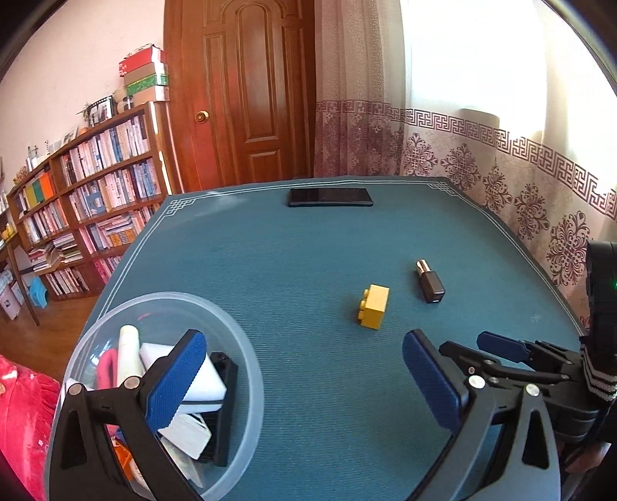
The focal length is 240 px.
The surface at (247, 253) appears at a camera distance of 13.2 in.
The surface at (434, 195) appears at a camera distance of 18.7 in.
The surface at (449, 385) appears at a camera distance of 2.5 in.
